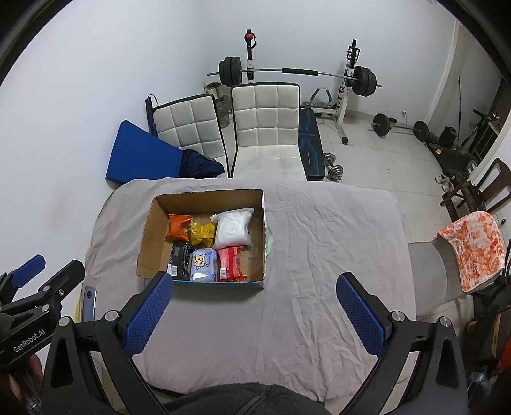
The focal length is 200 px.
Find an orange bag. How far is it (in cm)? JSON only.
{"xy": [179, 227], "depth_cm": 55.5}
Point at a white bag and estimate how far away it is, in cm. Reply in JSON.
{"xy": [232, 228], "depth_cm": 53.0}
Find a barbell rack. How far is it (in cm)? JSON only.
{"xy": [347, 83], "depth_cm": 146.8}
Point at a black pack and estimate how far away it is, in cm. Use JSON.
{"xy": [180, 259], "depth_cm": 53.2}
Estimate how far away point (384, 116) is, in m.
1.69
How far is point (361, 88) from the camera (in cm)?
136.6
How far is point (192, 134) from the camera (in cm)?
105.0
